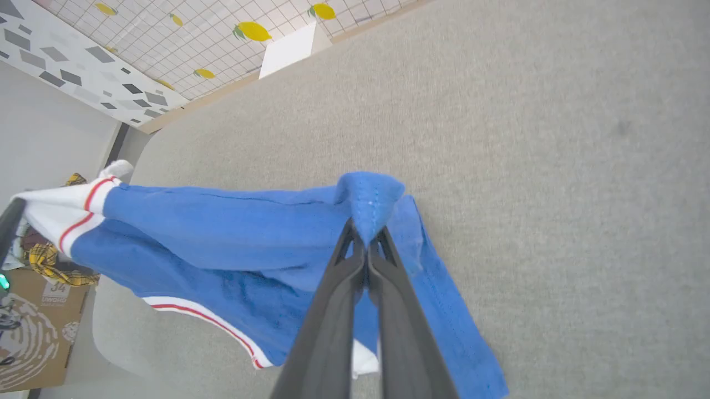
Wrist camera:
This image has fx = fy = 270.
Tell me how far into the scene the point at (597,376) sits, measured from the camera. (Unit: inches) The depth is 6.3 in.
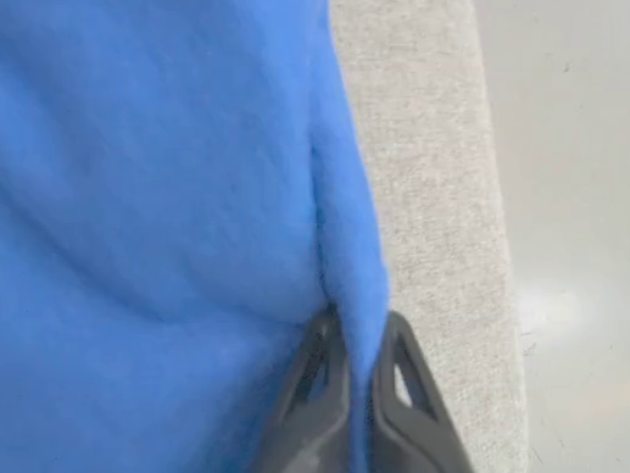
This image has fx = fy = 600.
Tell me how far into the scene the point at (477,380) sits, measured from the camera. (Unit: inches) The depth is 9.1 in.
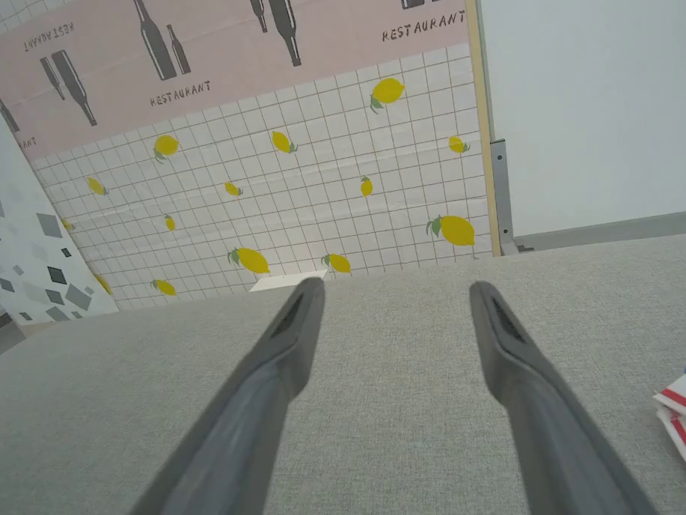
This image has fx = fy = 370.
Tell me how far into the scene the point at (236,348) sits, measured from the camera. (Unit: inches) The depth is 15.3 in.
